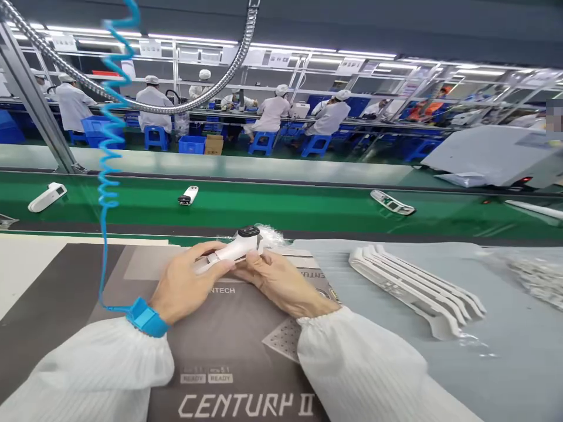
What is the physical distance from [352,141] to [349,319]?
264.66 inches

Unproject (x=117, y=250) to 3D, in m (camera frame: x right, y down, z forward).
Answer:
(-0.298, 0.103, 0.265)

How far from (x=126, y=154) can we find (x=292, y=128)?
388.8cm

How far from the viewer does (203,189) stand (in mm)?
573

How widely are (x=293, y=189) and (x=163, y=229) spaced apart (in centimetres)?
49.3

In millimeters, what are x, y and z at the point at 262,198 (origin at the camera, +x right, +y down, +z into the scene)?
(-63, -59, 667)

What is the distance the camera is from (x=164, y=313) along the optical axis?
168 mm

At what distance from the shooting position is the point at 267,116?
3.222m

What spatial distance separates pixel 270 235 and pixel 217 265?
0.561 ft

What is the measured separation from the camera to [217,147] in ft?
9.446

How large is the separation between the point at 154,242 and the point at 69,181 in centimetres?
52.1

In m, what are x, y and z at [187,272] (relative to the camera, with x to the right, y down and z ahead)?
(-0.113, 0.106, 0.212)

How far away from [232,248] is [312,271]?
0.616ft

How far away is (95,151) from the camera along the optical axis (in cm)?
207.9

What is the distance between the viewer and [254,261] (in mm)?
275

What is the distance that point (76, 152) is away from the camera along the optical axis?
1.929 m

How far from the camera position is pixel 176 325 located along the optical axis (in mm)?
221

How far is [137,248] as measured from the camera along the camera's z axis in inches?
11.21
